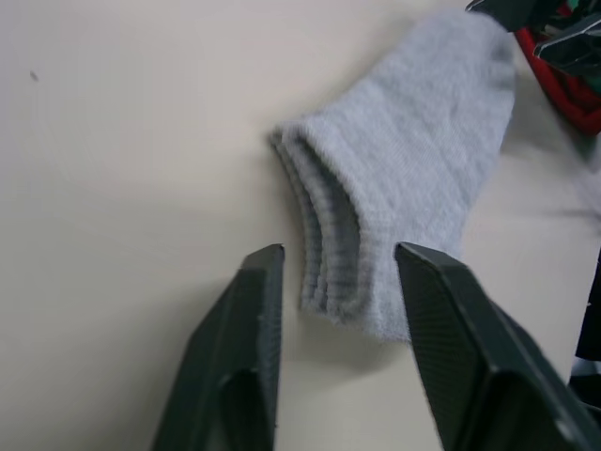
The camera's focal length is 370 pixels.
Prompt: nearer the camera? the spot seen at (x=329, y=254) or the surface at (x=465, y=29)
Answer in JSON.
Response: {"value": "spot seen at (x=329, y=254)"}

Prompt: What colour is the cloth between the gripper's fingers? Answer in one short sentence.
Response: The cloth is light grey.

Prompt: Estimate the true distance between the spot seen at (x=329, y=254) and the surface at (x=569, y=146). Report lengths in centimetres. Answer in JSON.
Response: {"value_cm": 25.2}

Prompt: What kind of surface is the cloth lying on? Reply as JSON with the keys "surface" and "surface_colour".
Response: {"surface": "smooth, flat tabletop", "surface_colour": "off-white"}

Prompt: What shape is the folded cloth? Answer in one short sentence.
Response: It is folded into a long, roughly rectangular shape.

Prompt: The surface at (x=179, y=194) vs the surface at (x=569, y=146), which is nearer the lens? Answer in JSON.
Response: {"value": "surface at (x=179, y=194)"}

